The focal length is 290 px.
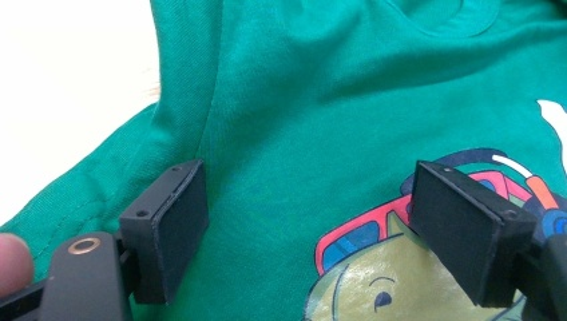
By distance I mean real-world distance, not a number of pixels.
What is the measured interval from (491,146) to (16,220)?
6.36 inches

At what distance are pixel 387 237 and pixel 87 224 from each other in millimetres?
94

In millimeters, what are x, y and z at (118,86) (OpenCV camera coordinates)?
(-78, -35, 135)

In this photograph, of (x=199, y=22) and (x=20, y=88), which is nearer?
(x=199, y=22)

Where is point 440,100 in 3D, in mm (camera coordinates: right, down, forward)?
(66, -25, 121)

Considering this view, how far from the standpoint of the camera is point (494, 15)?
5.91 inches

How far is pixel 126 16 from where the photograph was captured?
16.1cm

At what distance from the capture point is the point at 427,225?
84mm

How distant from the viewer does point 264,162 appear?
103mm

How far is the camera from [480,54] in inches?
5.18

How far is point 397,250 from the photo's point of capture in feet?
0.288

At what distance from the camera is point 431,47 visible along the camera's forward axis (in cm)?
12.6

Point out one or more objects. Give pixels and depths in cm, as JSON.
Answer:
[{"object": "cloth", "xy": [301, 121], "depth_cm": 11.2}]

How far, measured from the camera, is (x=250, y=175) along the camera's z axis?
0.101 metres

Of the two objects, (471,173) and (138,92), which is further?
(138,92)

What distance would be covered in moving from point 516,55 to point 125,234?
0.581 ft

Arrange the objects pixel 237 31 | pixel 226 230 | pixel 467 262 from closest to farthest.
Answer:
1. pixel 467 262
2. pixel 226 230
3. pixel 237 31
